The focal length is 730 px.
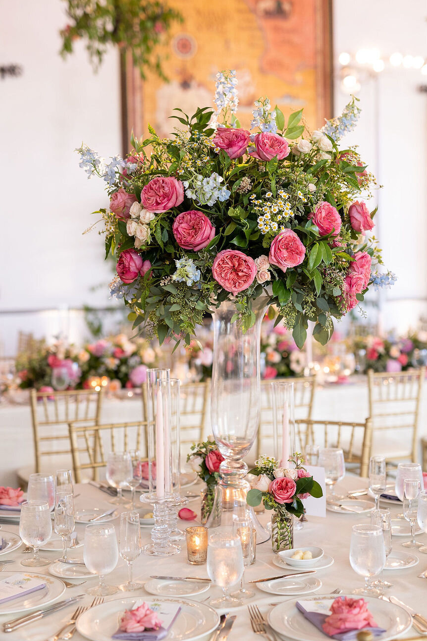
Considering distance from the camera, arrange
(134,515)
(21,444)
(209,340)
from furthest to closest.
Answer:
(209,340) > (21,444) > (134,515)

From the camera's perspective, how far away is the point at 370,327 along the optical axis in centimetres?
701

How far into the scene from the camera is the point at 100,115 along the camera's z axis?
759cm

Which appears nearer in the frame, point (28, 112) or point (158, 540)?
point (158, 540)

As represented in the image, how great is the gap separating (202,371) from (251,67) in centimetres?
504

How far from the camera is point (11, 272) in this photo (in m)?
7.36

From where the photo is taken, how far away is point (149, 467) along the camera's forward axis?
1788 millimetres

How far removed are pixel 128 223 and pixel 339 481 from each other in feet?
3.87

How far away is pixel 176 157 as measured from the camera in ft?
5.88

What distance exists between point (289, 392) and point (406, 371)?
7.34 ft

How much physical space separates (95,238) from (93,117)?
1242mm

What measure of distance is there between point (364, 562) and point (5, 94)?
6879 millimetres

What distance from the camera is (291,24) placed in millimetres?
8165

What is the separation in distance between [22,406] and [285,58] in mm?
5863

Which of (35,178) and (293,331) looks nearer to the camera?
(293,331)

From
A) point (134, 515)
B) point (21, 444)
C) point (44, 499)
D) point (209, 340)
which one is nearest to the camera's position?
point (134, 515)

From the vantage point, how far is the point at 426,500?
1.68 metres

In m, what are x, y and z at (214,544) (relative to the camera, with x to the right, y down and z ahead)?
(0.00, 0.43, 1.40)

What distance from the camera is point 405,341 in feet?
14.7

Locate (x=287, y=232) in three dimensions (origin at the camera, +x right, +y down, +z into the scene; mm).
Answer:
(172, -204, 1705)

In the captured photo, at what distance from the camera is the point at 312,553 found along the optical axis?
1.72m

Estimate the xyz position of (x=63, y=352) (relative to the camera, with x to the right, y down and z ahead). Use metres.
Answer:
(-0.80, 0.17, 3.94)

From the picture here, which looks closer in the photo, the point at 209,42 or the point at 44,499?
the point at 44,499
